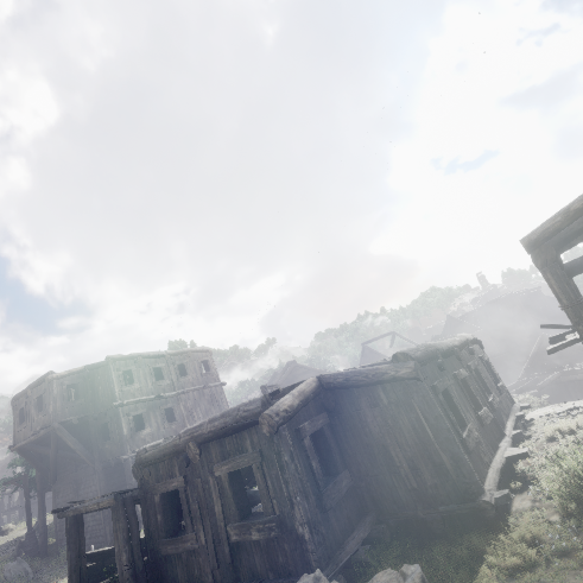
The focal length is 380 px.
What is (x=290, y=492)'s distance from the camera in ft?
23.6

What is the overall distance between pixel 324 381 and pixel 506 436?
586 centimetres

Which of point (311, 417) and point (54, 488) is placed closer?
point (311, 417)

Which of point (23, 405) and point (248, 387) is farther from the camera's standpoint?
point (248, 387)

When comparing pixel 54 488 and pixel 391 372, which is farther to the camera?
pixel 54 488

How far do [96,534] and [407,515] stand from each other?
19997 mm

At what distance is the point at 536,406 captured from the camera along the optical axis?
25.3 metres

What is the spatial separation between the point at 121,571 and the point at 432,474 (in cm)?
720

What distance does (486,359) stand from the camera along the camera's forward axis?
48.9 ft

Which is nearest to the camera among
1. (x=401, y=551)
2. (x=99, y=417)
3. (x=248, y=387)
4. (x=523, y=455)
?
(x=401, y=551)

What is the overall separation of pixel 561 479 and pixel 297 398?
5127 millimetres

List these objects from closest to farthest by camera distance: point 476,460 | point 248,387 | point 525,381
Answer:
1. point 476,460
2. point 525,381
3. point 248,387

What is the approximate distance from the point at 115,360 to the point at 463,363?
19.2 meters

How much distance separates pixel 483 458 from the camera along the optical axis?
910 centimetres

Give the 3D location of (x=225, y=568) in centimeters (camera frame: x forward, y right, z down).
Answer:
(791, -138, 550)

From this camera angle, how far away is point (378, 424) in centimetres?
883

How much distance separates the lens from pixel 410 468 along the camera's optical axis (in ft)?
27.6

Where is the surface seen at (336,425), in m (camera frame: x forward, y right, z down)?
(9.30, 1.00, 3.13)

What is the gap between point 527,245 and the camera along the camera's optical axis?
33.6 feet

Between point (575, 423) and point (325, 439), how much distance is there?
27.4 ft

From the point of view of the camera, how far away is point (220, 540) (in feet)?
26.4

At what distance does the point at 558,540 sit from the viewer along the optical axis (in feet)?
21.9

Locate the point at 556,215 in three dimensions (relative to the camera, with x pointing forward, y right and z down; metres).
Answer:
(9.98, 6.54, -1.92)
